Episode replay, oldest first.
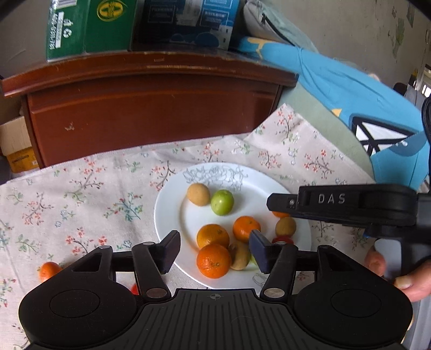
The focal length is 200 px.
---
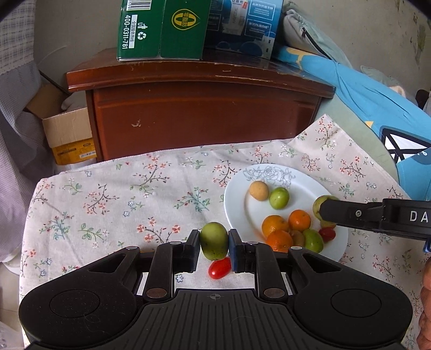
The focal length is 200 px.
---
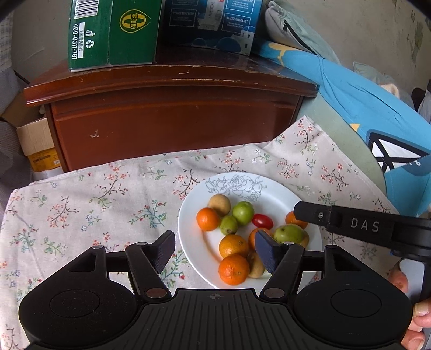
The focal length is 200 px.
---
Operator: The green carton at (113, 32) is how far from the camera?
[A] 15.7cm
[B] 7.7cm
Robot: A
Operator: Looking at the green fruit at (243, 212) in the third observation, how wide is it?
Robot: 2.8cm.
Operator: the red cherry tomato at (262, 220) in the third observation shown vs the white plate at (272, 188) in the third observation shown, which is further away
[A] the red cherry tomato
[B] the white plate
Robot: B
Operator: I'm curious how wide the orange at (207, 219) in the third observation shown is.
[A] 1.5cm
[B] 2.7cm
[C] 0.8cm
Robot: B
